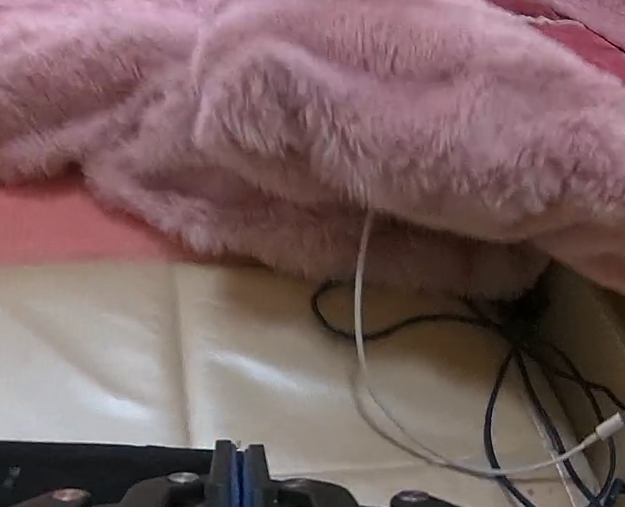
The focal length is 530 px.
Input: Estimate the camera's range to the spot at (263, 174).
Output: around 0.253 m
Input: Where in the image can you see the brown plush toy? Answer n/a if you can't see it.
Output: n/a
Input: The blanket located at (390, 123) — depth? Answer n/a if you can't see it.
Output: around 0.217 m
